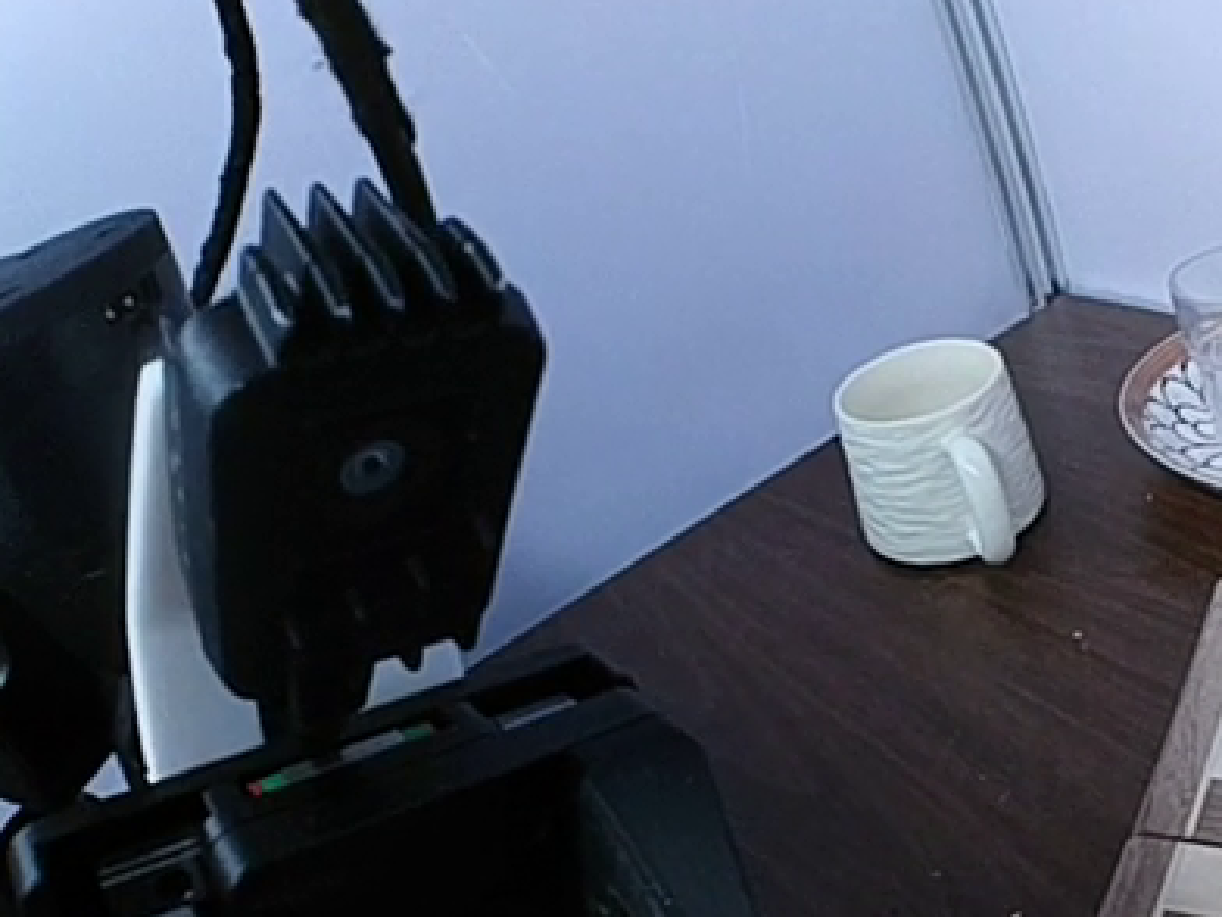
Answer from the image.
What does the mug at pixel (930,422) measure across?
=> 90mm
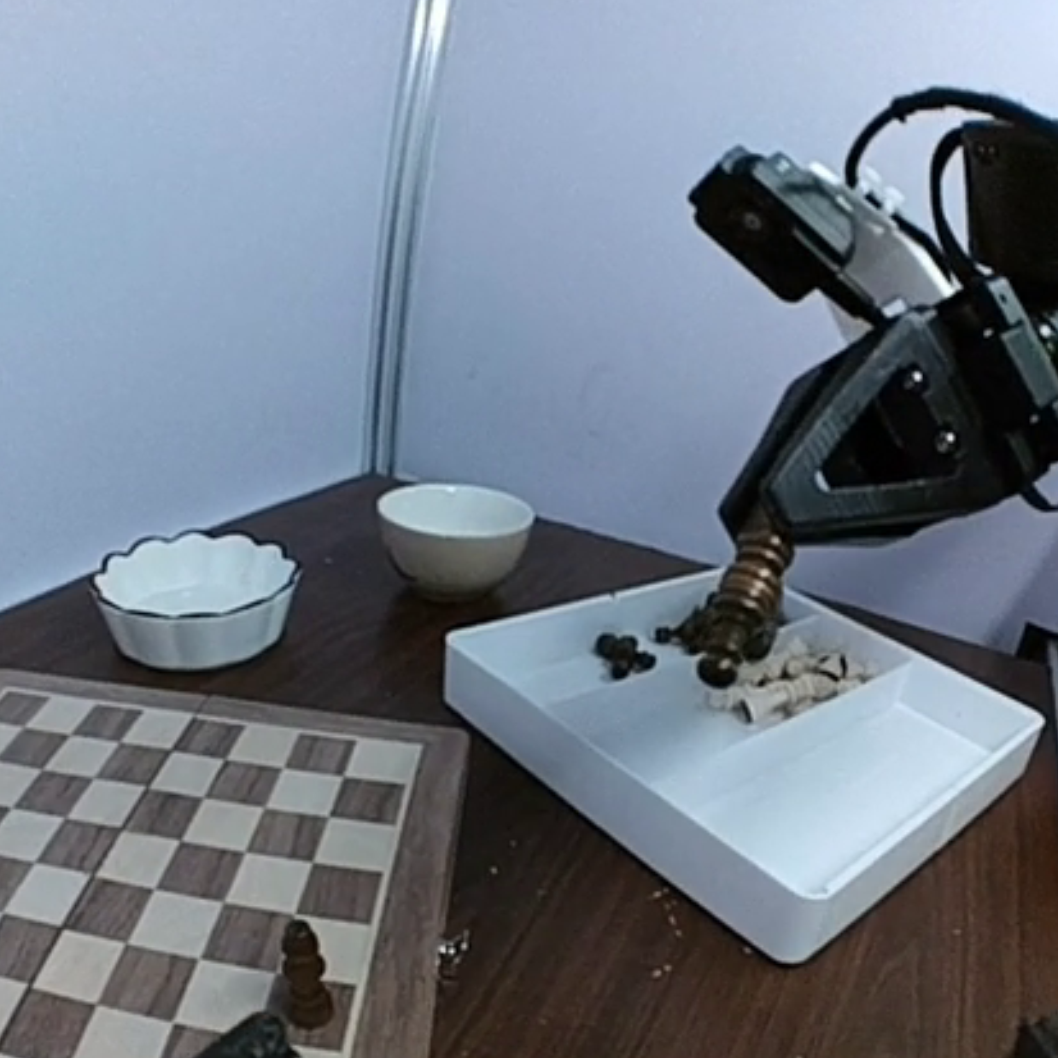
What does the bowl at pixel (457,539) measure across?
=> 100mm
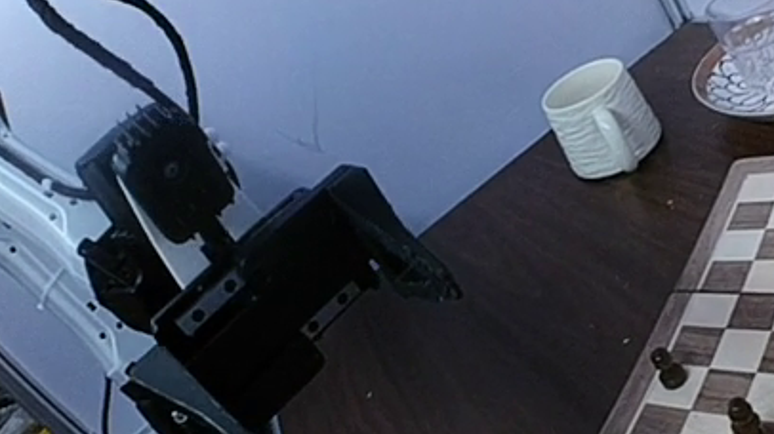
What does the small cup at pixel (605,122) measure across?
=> 96mm
